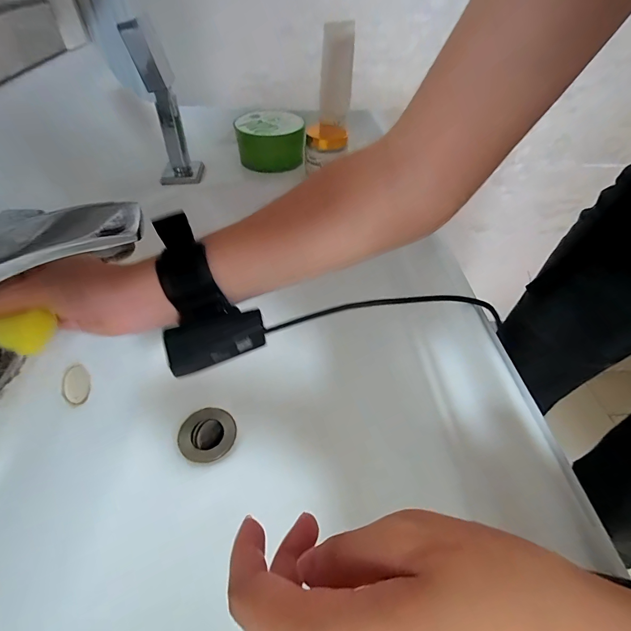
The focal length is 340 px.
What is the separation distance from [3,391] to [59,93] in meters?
0.401

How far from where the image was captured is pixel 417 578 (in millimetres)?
95

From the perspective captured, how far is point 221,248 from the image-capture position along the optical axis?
0.821 feet

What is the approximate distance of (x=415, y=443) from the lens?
26.0cm

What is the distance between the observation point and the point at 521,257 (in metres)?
1.001

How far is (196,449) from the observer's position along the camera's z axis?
364 millimetres

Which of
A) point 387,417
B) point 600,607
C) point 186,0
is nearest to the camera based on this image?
point 600,607

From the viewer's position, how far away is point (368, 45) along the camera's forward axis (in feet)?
1.945

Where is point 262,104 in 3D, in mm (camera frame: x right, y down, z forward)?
(-104, -409, 664)

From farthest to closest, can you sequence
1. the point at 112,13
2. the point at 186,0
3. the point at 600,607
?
the point at 186,0 > the point at 112,13 > the point at 600,607

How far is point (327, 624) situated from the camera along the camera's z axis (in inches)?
3.54

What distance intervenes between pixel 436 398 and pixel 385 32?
0.631 meters

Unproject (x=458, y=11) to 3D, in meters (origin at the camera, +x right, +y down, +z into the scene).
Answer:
(0.246, -0.521, 0.588)

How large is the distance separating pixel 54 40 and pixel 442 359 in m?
0.590

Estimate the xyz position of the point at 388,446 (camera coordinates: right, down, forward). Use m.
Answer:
(0.057, 0.102, 0.268)

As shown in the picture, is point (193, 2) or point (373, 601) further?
point (193, 2)

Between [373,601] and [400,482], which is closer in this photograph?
[373,601]

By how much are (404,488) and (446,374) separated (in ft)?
0.309

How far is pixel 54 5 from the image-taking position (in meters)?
0.440

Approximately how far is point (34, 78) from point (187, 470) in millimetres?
476

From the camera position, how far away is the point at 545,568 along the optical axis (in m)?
0.093

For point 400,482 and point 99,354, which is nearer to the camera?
point 400,482

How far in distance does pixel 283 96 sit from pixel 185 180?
0.328 m
